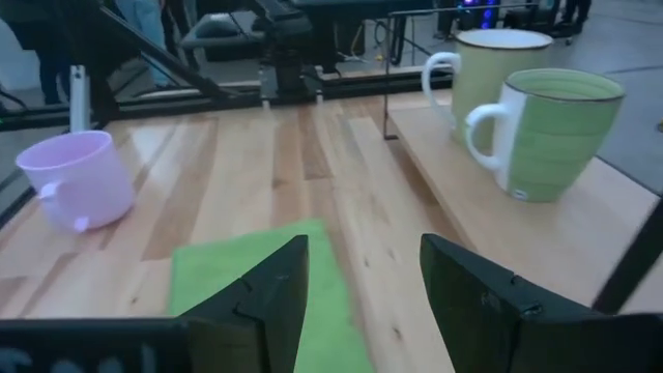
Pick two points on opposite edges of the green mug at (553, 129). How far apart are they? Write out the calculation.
Physical size ≈ 9.6 cm
Edges: (504, 80), (586, 162)
Apparent size = √((586 − 504)² + (162 − 80)²) = 116 px
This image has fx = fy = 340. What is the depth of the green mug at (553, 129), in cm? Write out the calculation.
Depth = focal length × physical size / apparent size = 340 × 9.6 / 116 = 28.1 cm
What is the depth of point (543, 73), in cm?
31.4
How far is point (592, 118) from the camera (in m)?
0.252
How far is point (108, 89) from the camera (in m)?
0.643
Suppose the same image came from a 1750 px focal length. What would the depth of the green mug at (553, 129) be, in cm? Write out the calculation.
Depth = focal length × physical size / apparent size = 1750 × 9.6 / 116 = 144.8 cm
